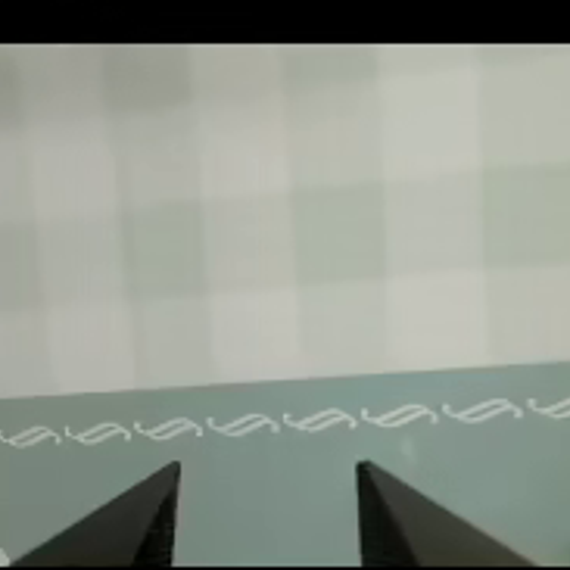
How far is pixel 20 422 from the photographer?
0.350 meters

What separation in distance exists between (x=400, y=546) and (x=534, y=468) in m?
0.187

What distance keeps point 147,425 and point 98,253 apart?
0.280ft

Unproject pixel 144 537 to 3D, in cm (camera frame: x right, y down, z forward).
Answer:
(-3.0, 5.4, 14.8)

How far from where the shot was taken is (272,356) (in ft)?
1.080

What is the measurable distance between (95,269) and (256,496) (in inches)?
5.22

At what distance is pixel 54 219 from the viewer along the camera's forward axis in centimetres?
33.7

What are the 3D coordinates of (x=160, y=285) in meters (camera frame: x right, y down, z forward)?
(-0.058, 0.000, 0.333)

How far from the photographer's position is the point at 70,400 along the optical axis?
1.132 ft

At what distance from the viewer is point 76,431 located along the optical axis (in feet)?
1.134

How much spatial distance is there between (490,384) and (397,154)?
0.360 feet

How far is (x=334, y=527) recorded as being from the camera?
328 mm

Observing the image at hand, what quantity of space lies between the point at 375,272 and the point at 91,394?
148 millimetres

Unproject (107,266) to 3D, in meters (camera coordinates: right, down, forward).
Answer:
(-0.084, -0.009, 0.336)

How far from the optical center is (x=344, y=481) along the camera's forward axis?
328 millimetres

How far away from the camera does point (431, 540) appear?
13.9cm

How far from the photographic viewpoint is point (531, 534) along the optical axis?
31.9 cm

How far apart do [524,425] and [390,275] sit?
89 mm
